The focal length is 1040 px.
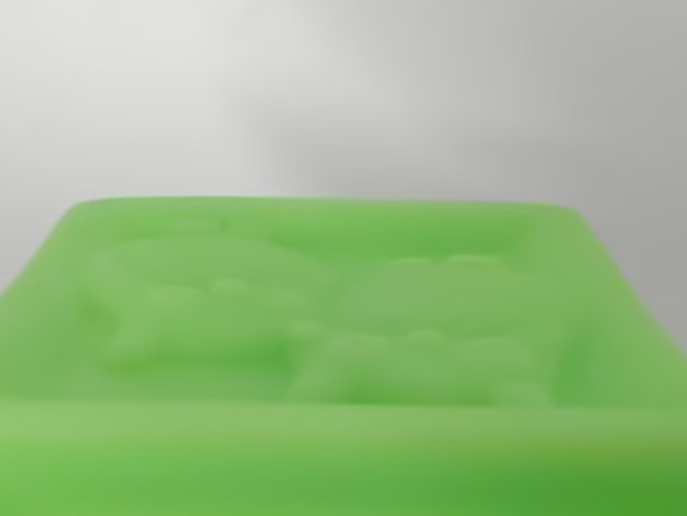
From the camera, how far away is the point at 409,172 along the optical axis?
7.04 inches

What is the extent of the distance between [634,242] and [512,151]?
0.027 m

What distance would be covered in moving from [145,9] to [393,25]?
0.040m

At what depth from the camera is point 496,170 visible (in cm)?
17.9

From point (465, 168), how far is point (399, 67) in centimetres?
2.1

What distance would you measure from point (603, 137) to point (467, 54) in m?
0.027

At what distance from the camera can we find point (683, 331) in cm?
18.7

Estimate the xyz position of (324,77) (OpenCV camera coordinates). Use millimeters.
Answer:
(-3, -30, 173)

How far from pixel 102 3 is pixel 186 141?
2.6 cm

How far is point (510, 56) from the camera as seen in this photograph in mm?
172

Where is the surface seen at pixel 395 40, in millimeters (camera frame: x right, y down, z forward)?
(8, -36, 171)

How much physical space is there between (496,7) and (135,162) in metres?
0.065

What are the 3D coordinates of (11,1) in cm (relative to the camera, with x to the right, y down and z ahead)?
(-5.4, -4.2, 16.8)

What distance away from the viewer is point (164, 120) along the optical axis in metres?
0.175

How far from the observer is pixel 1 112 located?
17.4 centimetres

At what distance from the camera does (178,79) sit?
17.3 centimetres

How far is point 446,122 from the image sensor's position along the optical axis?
0.576 feet

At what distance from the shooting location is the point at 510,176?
0.589 feet
